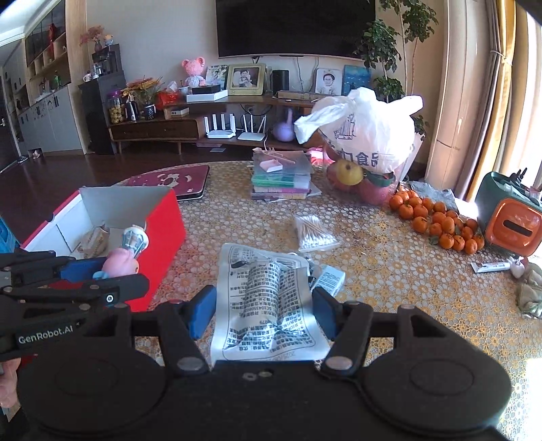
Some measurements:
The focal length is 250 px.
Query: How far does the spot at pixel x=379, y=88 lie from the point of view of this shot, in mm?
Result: About 1406 mm from the camera.
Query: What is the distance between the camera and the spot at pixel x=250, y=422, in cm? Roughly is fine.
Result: Looks like 4 cm.
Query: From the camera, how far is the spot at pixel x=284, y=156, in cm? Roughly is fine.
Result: 62 cm, roughly.
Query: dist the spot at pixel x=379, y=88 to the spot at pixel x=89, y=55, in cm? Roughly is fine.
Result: Close to 315 cm.
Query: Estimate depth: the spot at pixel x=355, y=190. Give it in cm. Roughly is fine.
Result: 55 cm.
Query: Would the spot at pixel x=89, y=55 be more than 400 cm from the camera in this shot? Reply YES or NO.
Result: NO
